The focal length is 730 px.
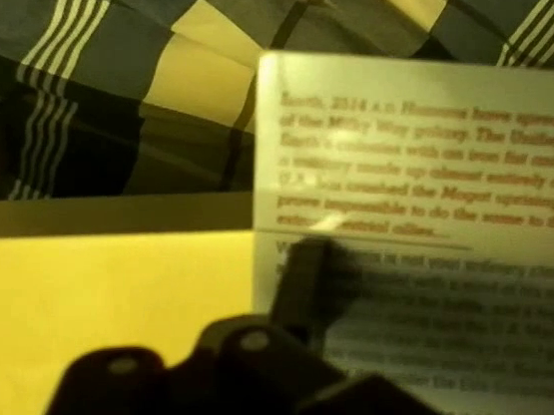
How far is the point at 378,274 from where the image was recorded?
6.19 inches

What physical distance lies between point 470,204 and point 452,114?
0.064 ft

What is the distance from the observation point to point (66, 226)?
207mm

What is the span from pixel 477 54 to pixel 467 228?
1.457 feet

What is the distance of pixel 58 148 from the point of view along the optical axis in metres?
0.66

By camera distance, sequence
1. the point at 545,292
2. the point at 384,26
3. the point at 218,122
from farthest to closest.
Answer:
1. the point at 218,122
2. the point at 384,26
3. the point at 545,292

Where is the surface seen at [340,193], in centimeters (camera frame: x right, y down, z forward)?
(1.4, -0.3, 15.3)

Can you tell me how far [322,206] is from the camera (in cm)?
15.5

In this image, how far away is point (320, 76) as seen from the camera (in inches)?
5.77

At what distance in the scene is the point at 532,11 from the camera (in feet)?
1.74

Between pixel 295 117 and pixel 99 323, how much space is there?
0.289ft

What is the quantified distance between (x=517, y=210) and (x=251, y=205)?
0.265 ft

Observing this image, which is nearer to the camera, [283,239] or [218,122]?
[283,239]

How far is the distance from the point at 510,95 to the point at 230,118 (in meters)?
0.45

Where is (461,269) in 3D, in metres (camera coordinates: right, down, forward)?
(0.040, 0.013, 0.153)

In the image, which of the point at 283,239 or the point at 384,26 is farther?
the point at 384,26

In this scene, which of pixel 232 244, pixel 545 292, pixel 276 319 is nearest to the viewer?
pixel 276 319

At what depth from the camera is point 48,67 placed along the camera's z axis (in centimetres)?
60.6

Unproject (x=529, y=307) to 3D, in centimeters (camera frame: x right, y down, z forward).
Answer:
(5.5, 2.2, 15.3)

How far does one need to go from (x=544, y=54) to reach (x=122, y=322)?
453 mm

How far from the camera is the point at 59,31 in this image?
605mm

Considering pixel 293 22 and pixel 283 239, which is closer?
pixel 283 239

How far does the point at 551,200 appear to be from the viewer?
0.476 feet
